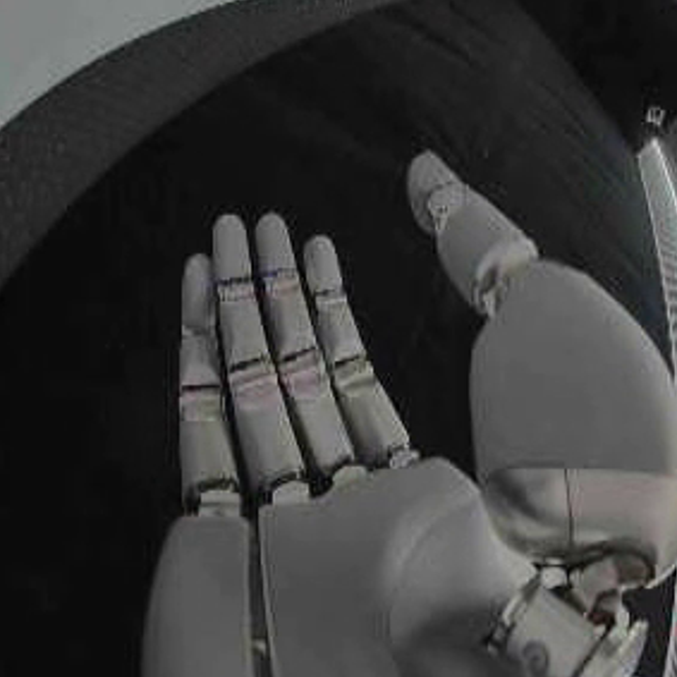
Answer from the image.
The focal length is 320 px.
### closer one? the point at 592,216 / the point at 592,13
The point at 592,216

### How do the point at 594,82 and the point at 623,44 compare, which is closer to the camera?
The point at 623,44

### distance camera the point at 668,108
1.44 m

### How far apart, point to point, are the point at 594,82 and the point at 592,216?
1.70 m

### Is the point at 639,130 nearer to the point the photo was taken from than the point at 601,25?
No

